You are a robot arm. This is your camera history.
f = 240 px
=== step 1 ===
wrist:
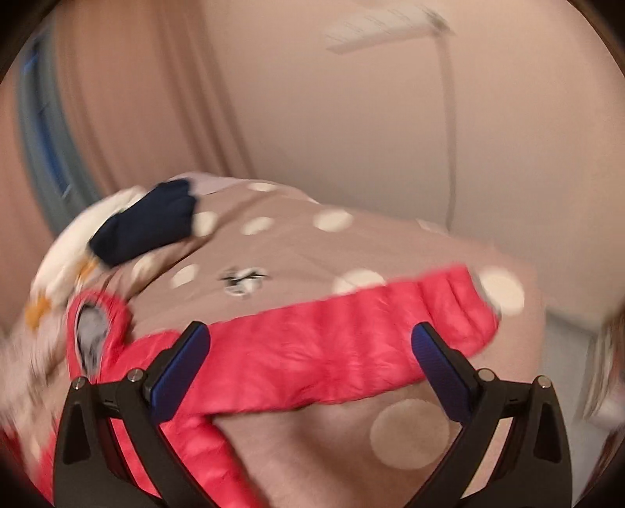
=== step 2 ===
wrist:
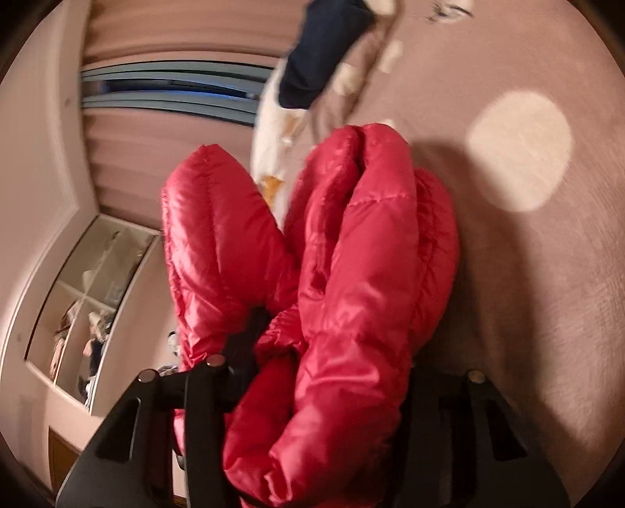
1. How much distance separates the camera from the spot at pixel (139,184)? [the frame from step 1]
approximately 957 millimetres
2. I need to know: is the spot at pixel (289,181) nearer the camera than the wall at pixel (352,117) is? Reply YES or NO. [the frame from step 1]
NO
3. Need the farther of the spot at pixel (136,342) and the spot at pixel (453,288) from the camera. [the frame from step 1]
the spot at pixel (136,342)
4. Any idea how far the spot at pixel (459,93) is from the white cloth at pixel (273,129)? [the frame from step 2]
approximately 664 millimetres
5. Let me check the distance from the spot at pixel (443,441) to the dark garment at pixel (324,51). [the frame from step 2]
approximately 587 millimetres
